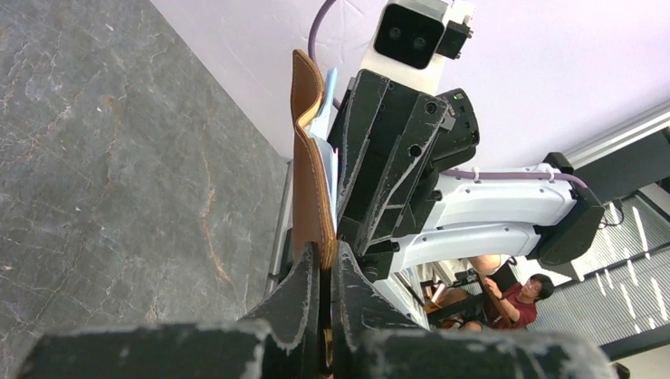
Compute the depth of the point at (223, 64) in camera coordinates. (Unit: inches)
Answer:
26.6 in.
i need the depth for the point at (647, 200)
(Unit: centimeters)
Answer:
Roughly 416.6 cm.
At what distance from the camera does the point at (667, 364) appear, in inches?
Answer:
135.5 in.
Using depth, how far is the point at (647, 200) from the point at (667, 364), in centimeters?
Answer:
That's roughly 166.0 cm.
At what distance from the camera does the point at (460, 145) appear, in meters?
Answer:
About 0.352 m from the camera.
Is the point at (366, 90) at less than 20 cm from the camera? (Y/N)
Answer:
N
